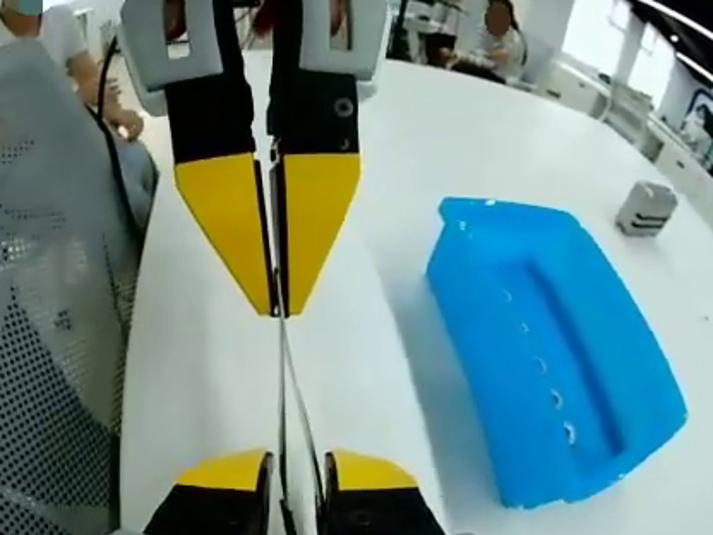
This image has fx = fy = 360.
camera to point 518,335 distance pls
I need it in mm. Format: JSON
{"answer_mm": 139}
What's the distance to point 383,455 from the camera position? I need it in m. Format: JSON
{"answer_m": 0.144}
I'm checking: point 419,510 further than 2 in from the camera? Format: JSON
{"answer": true}
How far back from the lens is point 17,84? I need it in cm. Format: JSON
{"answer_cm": 11.2}
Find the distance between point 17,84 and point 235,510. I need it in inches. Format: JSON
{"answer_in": 8.9}
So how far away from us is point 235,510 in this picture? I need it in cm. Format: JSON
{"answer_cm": 6.2}
